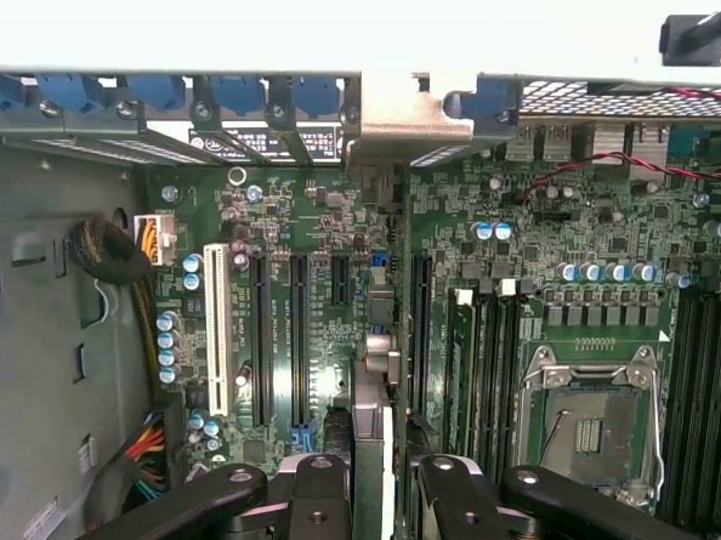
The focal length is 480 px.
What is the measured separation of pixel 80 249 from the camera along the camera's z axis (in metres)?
0.17

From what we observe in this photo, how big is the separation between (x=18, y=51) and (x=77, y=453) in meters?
0.16

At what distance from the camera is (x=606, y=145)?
214mm

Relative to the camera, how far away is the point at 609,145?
21.4 centimetres

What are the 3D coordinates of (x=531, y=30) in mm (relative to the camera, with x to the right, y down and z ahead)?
(32, -44, 89)

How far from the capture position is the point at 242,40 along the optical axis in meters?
0.09

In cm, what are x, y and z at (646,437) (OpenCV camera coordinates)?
(15.7, 9.2, 26.2)

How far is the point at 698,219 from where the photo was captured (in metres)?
0.25

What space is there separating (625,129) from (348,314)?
0.15 meters

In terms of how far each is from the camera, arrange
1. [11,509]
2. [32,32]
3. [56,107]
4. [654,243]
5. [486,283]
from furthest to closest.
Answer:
1. [654,243]
2. [486,283]
3. [11,509]
4. [56,107]
5. [32,32]

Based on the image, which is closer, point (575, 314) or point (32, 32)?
point (32, 32)

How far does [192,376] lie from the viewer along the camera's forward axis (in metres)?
0.25

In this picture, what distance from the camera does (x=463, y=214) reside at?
0.24m

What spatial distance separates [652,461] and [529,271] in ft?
0.43

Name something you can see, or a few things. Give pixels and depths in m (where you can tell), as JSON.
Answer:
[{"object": "motherboard", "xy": [569, 259], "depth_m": 0.248}, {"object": "gpu", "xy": [373, 382]}]

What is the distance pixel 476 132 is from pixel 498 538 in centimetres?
9.8

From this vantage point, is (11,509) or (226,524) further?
(11,509)

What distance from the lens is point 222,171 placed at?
0.23 meters
